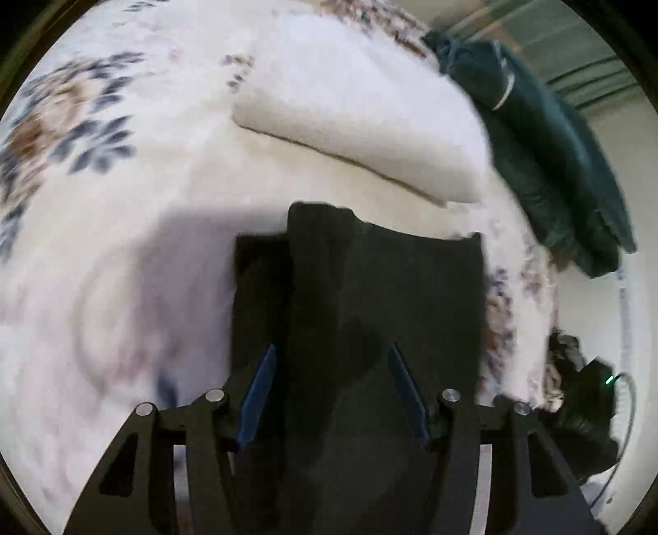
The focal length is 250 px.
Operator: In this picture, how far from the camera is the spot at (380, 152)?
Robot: Approx. 18.9 cm.
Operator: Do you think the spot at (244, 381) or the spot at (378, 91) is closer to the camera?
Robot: The spot at (244, 381).
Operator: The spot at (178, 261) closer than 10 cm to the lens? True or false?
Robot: False.
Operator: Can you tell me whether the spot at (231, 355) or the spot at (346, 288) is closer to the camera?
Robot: The spot at (231, 355).
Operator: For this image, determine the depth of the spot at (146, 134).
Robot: Approx. 12.0 cm.
